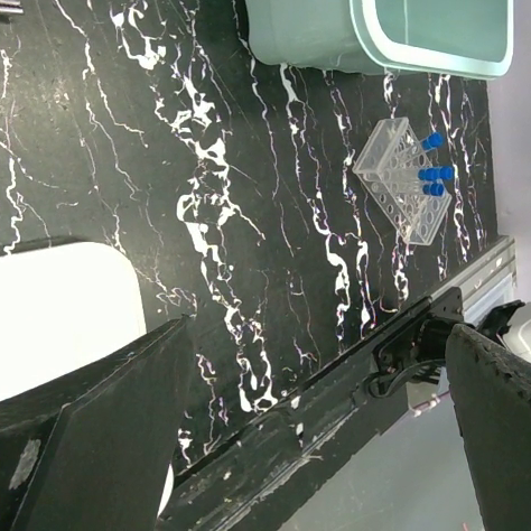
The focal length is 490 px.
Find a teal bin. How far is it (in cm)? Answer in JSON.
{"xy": [366, 33], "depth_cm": 29.4}
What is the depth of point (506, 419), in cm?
9.8
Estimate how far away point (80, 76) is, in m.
0.31
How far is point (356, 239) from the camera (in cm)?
53.0
